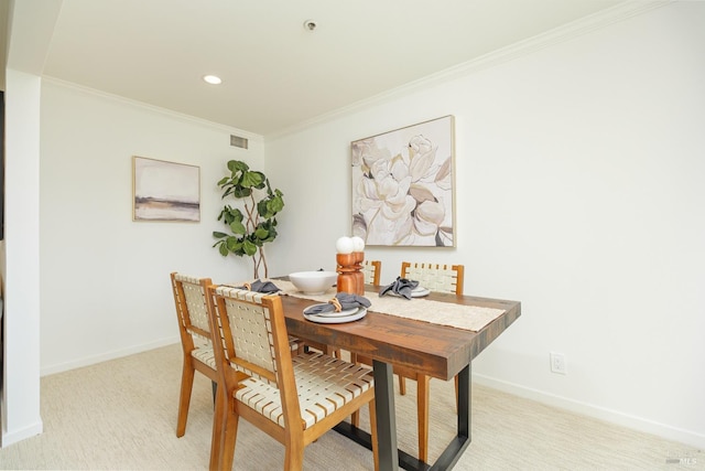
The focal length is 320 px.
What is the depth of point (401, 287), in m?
1.769
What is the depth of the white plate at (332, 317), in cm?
126.8
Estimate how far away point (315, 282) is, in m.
1.793
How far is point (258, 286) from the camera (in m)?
1.816
